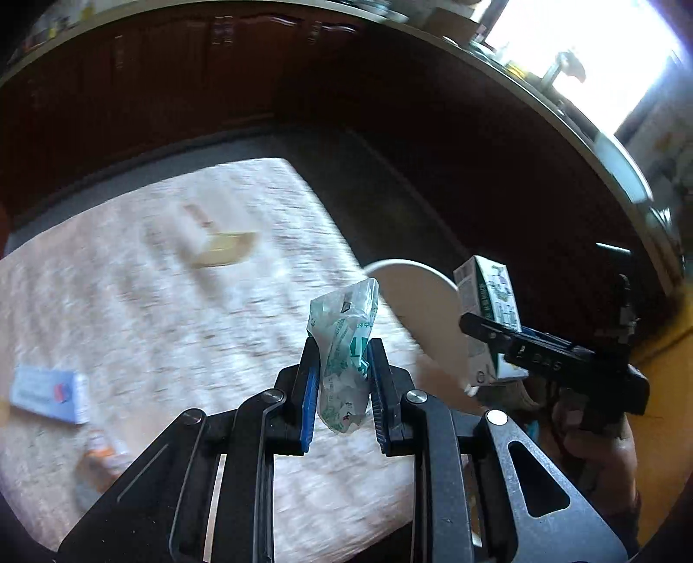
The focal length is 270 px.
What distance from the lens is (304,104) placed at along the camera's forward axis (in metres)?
1.15

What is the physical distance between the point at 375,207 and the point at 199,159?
0.84 m

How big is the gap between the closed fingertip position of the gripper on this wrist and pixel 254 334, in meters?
0.13

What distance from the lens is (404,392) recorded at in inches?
3.25

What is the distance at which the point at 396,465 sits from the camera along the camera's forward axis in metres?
0.17

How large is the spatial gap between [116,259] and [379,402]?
29.7 cm

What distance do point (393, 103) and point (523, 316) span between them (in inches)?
45.93

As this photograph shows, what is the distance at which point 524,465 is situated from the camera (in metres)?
0.05

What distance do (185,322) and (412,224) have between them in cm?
110.8

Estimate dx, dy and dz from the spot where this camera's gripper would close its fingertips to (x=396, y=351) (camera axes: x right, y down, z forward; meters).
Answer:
(0.052, 0.029, 0.118)

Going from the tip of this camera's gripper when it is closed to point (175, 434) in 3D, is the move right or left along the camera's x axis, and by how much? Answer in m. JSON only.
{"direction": "left", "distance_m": 0.047}

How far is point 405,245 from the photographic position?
1.10m

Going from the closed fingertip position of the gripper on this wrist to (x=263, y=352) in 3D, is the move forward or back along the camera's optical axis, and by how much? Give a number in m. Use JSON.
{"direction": "forward", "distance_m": 0.094}

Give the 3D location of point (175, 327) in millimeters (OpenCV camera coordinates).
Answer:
(-152, 39, 207)

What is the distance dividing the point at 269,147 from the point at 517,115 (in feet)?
3.61

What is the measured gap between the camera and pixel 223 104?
0.89 m

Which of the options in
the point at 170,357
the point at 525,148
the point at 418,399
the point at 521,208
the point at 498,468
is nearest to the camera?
the point at 498,468

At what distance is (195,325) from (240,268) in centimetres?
7.4

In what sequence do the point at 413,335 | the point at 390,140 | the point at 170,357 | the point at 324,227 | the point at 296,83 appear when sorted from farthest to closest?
the point at 390,140 → the point at 296,83 → the point at 413,335 → the point at 324,227 → the point at 170,357

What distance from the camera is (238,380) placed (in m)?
0.20

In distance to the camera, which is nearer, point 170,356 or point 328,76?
point 170,356

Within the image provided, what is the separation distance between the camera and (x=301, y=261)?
0.28 m

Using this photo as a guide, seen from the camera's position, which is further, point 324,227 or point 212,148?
point 212,148

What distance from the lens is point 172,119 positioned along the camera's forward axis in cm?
79.3

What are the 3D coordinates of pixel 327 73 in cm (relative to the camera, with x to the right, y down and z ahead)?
(-7.7, -105.1, 102.4)

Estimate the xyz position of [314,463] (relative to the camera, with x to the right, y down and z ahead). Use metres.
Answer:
(-0.023, 0.143, 0.179)

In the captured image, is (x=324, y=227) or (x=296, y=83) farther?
(x=296, y=83)
